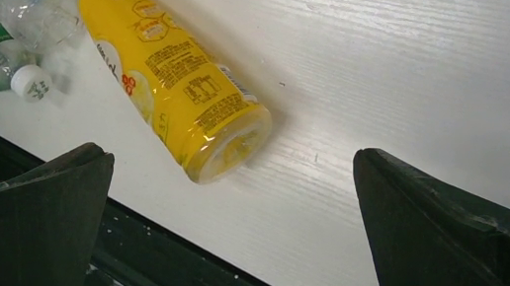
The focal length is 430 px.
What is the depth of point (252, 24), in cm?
31.5
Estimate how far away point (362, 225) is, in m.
0.282
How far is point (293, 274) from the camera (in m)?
0.305
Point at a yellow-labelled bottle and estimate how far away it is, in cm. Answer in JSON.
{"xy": [211, 122], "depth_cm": 25.3}
